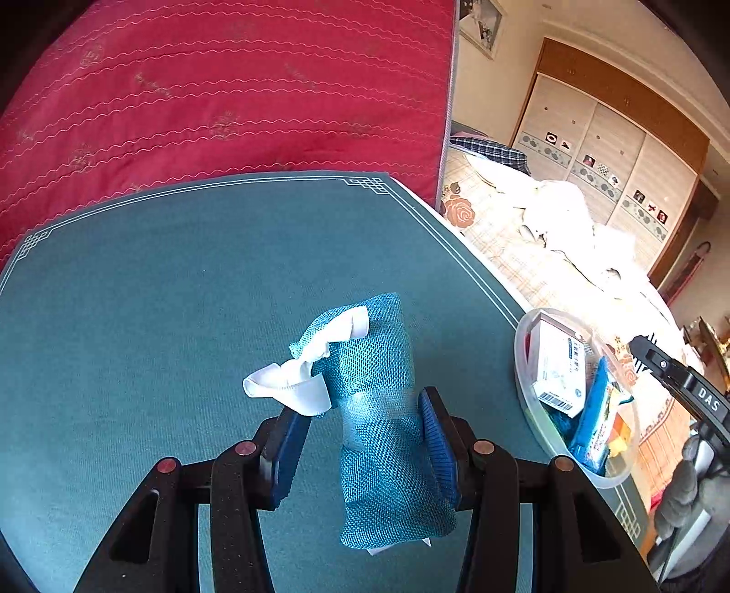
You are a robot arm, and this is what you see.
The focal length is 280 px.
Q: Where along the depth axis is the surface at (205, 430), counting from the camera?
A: Close to 16 centimeters.
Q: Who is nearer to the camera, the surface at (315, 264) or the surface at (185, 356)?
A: The closer one is the surface at (185, 356).
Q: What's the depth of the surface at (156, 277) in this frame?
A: Somewhere near 23 centimeters.
